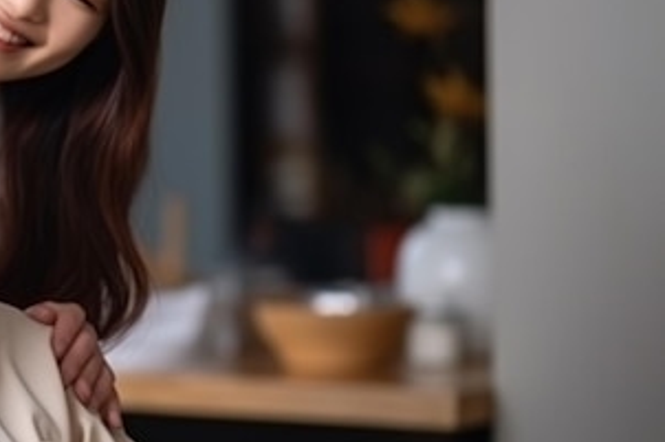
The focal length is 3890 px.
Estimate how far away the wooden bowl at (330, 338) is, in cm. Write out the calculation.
Opposite edges: (251, 320), (411, 315)
Actual span ~ 22.4 cm
Span in pixels = sqrt((411 - 251)**2 + (320 - 315)**2) = 160 px
Depth = focal length * actual span / span in pixels = 3890 * 22.4 / 160 = 544.6 cm
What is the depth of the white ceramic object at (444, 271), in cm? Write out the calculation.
Opposite edges: (472, 207), (467, 354)
Actual span ~ 22.5 cm
Span in pixels = sqrt((472 - 467)**2 + (354 - 207)**2) = 147 px
Depth = focal length * actual span / span in pixels = 3890 * 22.5 / 147 = 595.4 cm
